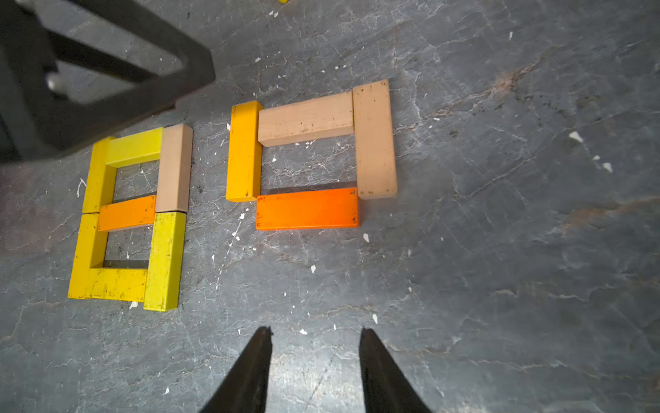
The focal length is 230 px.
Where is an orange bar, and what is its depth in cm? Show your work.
Location: (326, 208)
Endpoints: (257, 210), (358, 207)
Apparent span = sqrt((358 - 257)**2 + (210 - 207)**2) = 101 px
Actual span ~ 8.9 cm
Distance from the camera = focal length * actual span / apparent span = 230 * 8.9 / 101 = 20.3 cm
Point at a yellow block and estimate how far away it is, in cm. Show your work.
Location: (244, 169)
Endpoints: (242, 201), (246, 102)
Apparent span = sqrt((246 - 242)**2 + (201 - 102)**2) = 99 px
Actual span ~ 9.1 cm
Distance from the camera = focal length * actual span / apparent span = 230 * 9.1 / 99 = 21.1 cm
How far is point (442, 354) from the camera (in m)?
0.158
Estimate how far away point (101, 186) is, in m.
0.277
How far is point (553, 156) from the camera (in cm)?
15.8
